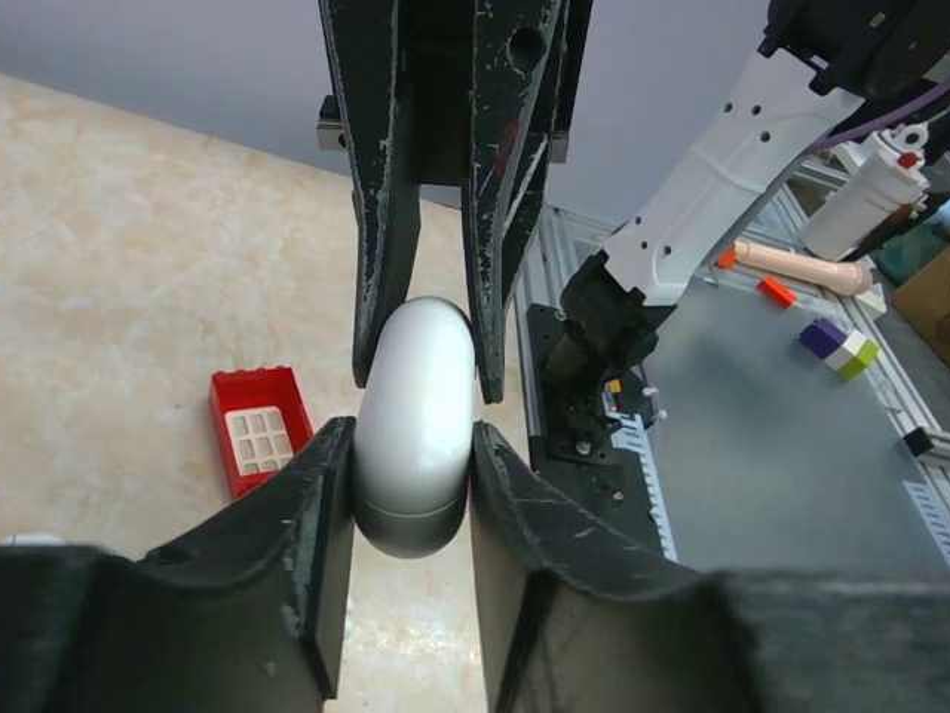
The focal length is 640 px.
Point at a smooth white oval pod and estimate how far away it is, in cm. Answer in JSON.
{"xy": [413, 431], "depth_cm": 12.4}
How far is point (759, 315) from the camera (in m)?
0.857
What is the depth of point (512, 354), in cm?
66.8
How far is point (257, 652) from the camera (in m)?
0.069
